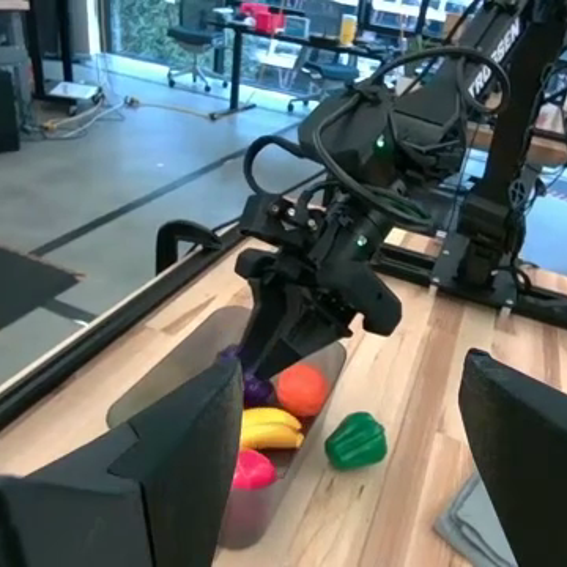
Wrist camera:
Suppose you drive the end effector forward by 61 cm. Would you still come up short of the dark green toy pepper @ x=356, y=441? no
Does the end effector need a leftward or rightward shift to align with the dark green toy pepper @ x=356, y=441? right
